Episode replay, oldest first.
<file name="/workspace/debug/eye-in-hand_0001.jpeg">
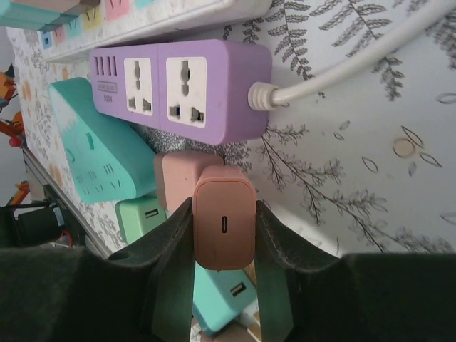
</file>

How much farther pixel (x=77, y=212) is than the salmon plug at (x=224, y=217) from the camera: 33 centimeters.
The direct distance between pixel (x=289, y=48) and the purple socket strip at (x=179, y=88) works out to 6 centimeters.
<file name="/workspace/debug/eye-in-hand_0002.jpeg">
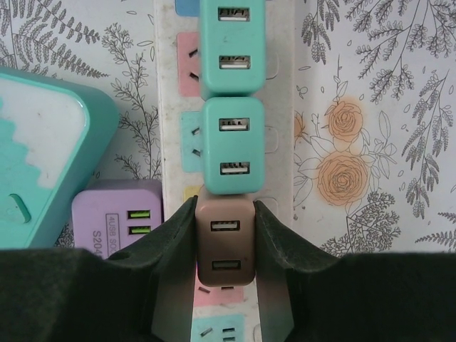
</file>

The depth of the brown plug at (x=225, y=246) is 12 centimeters.
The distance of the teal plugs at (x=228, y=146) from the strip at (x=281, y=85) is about 7 centimeters.
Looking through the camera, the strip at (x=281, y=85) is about 16 centimeters away.
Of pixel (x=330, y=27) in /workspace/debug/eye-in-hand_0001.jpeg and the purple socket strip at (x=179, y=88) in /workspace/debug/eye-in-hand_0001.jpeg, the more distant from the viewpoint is the purple socket strip at (x=179, y=88) in /workspace/debug/eye-in-hand_0001.jpeg.
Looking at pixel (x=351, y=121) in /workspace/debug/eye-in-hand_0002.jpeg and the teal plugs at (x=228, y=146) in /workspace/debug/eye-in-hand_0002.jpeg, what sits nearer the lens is the teal plugs at (x=228, y=146) in /workspace/debug/eye-in-hand_0002.jpeg.
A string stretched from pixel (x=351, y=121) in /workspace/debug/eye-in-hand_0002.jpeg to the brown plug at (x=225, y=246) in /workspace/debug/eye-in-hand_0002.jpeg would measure 14 centimeters.
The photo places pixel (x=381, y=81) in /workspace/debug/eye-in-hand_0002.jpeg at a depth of 20 centimeters.
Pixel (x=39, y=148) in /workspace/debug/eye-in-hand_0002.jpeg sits 13 centimeters from the camera.
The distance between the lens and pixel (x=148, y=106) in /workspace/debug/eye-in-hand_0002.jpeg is 18 centimeters.
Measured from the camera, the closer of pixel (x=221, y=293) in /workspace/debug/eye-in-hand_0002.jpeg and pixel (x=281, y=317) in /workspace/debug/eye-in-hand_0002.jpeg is pixel (x=281, y=317) in /workspace/debug/eye-in-hand_0002.jpeg.
